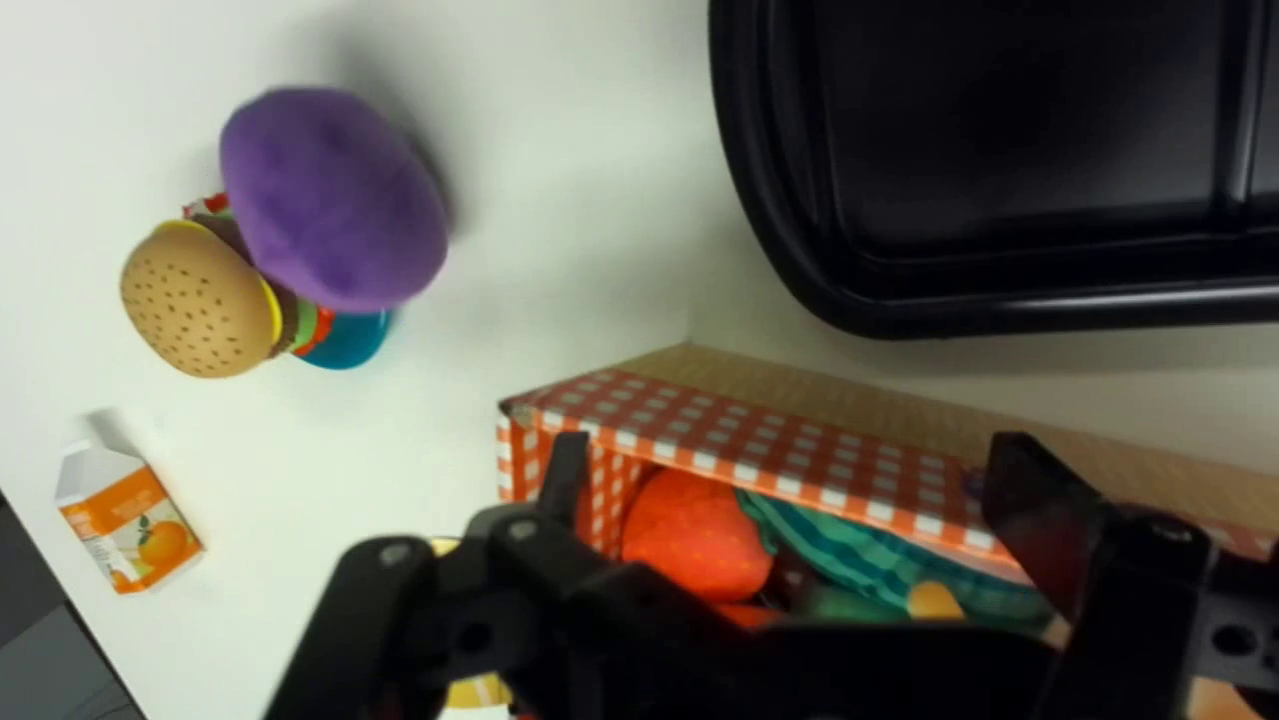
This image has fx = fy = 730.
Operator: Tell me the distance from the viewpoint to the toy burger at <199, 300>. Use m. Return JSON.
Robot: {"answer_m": 0.292}
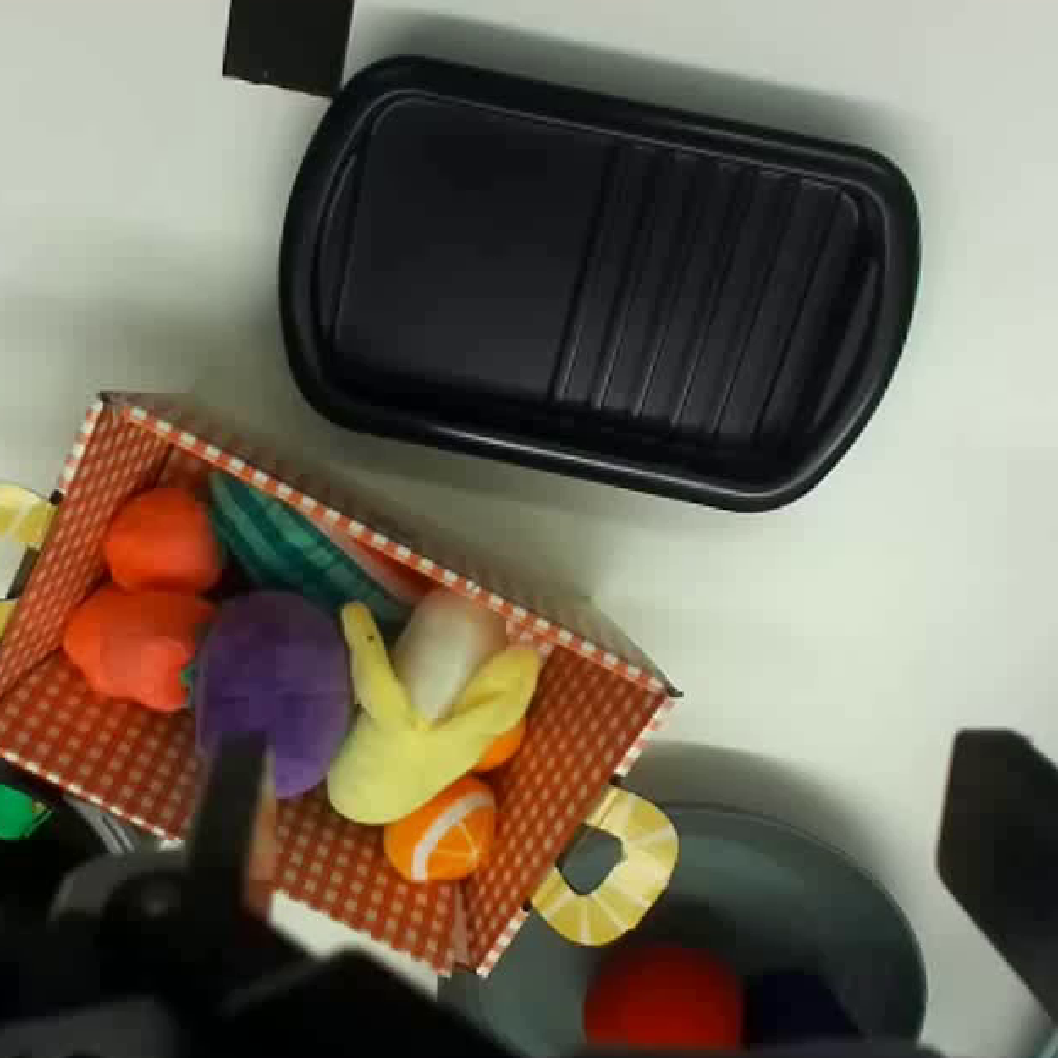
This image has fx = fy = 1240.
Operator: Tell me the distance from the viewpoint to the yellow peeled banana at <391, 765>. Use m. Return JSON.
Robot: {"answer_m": 0.533}
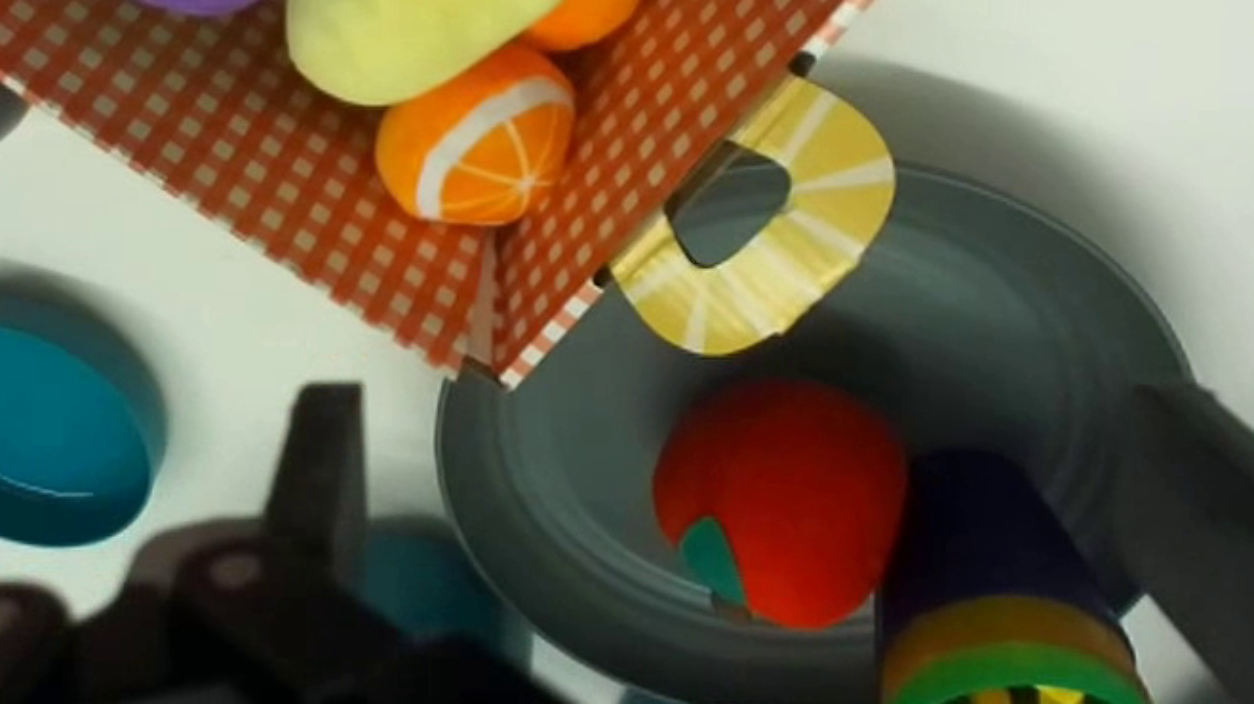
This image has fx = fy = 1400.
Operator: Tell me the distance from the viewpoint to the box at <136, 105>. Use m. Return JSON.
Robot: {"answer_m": 0.372}
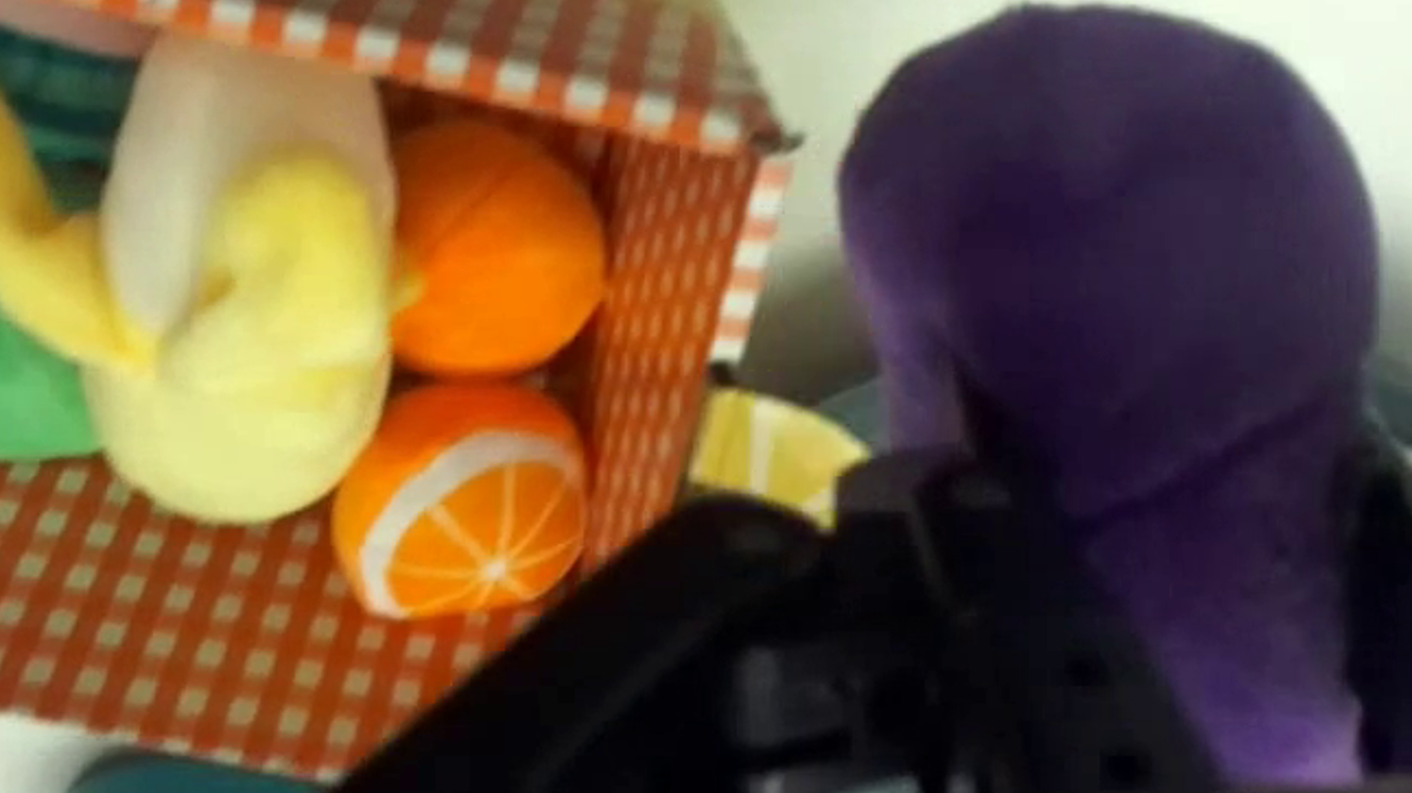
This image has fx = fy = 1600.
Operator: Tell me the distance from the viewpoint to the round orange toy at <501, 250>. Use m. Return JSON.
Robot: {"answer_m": 0.326}
